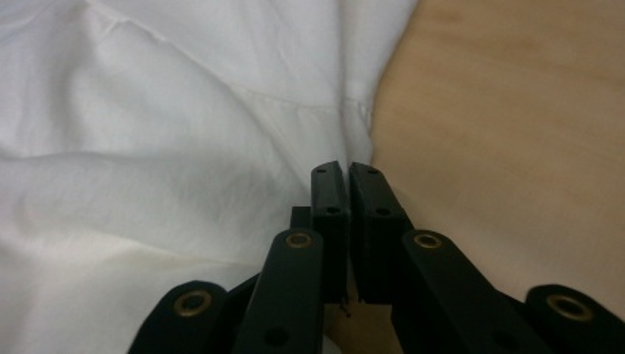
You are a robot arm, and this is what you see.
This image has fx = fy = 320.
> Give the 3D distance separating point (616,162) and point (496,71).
about 58 mm
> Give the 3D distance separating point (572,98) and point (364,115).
about 88 mm
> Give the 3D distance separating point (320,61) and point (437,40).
about 64 mm
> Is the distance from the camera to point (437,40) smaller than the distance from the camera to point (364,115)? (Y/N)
N
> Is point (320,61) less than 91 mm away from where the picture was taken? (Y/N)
N
